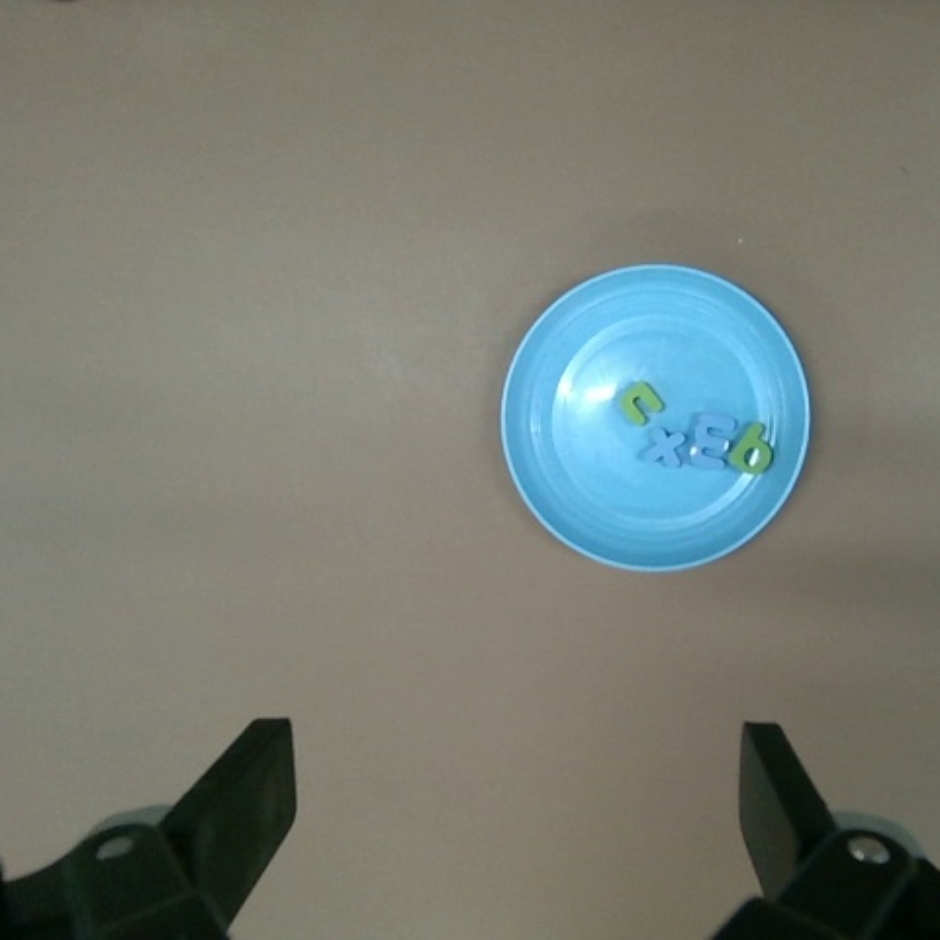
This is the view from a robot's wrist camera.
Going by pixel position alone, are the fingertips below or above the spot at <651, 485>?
Below
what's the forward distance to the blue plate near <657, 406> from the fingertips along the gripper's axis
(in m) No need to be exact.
0.35 m
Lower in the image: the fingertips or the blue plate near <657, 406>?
The fingertips
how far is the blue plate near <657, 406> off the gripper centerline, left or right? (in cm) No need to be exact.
Right by 7 cm
